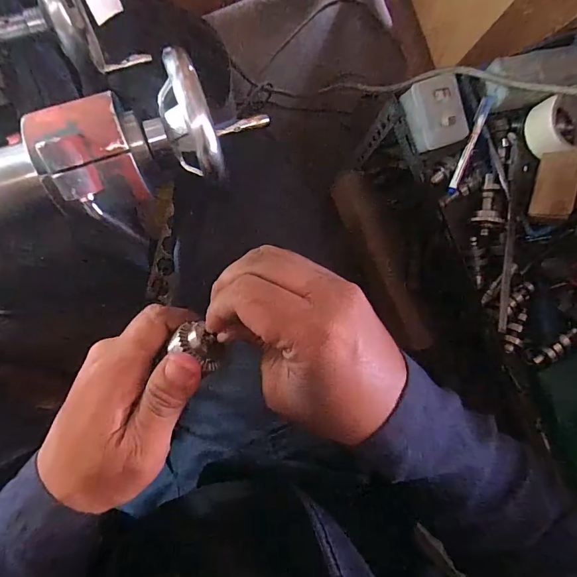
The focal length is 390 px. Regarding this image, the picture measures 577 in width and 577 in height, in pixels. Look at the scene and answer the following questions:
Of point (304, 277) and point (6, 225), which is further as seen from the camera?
point (6, 225)

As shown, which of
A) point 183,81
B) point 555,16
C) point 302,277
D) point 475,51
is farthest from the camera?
point 475,51

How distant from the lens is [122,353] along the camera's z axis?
0.212 meters

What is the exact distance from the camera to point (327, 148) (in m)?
1.104

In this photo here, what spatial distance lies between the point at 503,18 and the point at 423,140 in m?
0.425

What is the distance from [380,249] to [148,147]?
1.866ft

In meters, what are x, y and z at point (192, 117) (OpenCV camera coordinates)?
(-0.064, -0.114, 0.259)

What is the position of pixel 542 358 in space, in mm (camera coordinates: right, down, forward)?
(362, 100, 555)

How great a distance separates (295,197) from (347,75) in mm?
359

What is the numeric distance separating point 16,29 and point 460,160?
552 mm

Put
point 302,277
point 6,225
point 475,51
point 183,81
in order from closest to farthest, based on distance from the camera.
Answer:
point 302,277
point 183,81
point 6,225
point 475,51

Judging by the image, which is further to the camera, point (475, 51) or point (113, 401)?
point (475, 51)

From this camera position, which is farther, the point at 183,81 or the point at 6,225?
the point at 6,225

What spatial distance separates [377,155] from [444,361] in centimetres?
41.7

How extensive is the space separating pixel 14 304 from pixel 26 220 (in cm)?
9.9

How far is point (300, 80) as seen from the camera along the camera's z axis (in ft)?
3.673

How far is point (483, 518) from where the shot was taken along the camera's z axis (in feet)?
0.895

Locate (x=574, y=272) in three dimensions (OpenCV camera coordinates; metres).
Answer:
(0.411, -0.022, 0.560)

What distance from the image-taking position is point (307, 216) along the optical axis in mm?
1194

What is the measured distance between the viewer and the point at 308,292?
19.0 cm

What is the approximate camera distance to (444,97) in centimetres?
51.5

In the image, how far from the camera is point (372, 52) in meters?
1.031

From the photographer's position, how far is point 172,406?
0.672 feet
